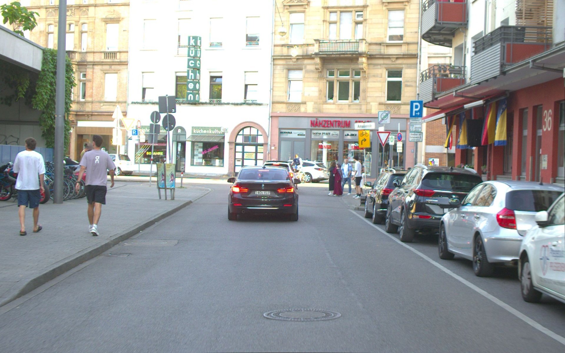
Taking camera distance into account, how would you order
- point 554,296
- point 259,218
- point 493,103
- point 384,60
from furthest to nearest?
point 384,60
point 493,103
point 259,218
point 554,296

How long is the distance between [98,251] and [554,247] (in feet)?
25.9

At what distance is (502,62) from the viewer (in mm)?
27958

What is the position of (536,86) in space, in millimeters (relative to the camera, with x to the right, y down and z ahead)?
(7400, -2499, 29169)

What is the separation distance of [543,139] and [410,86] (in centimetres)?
4538

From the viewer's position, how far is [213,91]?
73.5 meters

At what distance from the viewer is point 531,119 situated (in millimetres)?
30852

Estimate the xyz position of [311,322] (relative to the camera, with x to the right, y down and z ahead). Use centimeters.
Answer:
(30, 146, 990)

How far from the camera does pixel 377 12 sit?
6842cm

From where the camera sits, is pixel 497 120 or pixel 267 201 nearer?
pixel 267 201

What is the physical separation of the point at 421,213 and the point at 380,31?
161 feet

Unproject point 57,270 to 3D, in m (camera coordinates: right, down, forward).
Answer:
(-2.96, 1.29, 13.37)

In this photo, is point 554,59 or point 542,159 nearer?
point 554,59

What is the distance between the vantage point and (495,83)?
1168 inches

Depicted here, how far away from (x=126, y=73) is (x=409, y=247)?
5896 centimetres

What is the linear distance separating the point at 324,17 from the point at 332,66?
351 cm

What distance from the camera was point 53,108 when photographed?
1383 inches

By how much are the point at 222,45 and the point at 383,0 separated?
12.5 m

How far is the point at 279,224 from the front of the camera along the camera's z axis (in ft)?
81.7

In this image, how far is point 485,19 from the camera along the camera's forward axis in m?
37.1

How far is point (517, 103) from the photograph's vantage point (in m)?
32.1

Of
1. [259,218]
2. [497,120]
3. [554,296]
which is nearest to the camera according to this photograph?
[554,296]

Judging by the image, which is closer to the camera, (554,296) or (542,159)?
(554,296)
